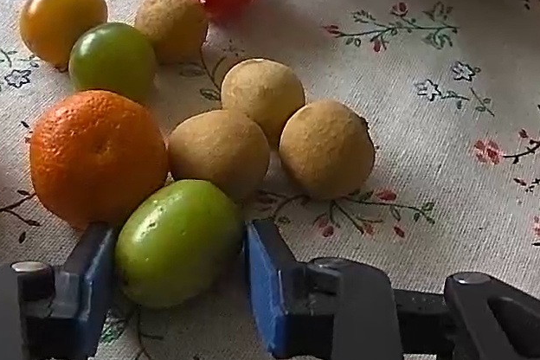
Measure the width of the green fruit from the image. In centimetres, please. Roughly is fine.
About 3 centimetres, judging by the image.
